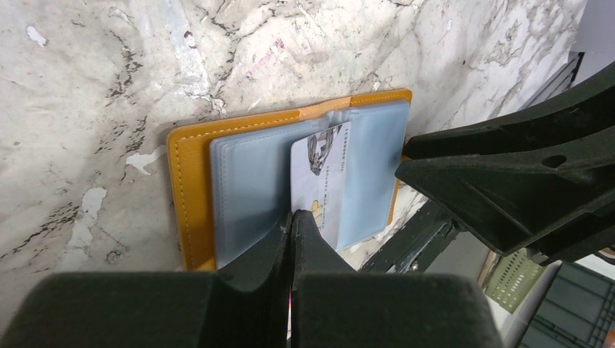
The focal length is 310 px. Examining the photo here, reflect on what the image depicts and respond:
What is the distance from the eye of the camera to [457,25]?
8.81 inches

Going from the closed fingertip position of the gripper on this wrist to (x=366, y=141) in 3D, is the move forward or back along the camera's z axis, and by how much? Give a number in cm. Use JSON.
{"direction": "forward", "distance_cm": 3.3}

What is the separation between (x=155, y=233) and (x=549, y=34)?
48.7cm

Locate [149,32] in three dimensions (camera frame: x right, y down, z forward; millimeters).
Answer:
(-50, -45, 97)

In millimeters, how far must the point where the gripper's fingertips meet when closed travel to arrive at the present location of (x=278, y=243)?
50

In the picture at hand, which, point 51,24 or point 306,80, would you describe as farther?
point 306,80

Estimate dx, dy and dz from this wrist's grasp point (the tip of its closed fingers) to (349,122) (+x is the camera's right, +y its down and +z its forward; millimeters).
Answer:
(27, -47, 15)

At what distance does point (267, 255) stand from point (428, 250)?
0.325 m

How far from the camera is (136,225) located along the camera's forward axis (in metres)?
0.117

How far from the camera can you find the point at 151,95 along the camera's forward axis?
10.4cm

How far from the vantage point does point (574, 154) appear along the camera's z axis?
0.468 feet

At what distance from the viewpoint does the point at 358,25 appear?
15.7 centimetres

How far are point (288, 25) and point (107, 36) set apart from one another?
0.067 meters

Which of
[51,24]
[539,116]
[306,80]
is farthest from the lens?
[539,116]

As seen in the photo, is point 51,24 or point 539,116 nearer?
point 51,24

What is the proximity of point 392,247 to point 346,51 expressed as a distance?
0.202m

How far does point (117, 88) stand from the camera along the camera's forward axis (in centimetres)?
9.6

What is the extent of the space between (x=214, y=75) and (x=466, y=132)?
0.505 ft

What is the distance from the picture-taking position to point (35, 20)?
0.258ft

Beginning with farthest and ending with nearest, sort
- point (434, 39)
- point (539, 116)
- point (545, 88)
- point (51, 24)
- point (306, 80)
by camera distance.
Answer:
point (545, 88), point (434, 39), point (539, 116), point (306, 80), point (51, 24)

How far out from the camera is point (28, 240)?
9.5 cm

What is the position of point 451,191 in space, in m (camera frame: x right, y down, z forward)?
(0.085, 0.008, 0.189)

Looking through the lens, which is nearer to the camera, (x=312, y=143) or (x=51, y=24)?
(x=51, y=24)

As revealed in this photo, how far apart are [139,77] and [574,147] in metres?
0.184

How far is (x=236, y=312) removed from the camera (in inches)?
1.68

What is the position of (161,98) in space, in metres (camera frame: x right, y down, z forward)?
(-0.051, -0.027, 0.106)

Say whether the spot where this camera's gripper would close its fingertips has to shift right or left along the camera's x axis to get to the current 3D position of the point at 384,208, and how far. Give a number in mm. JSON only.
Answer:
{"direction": "right", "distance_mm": 60}
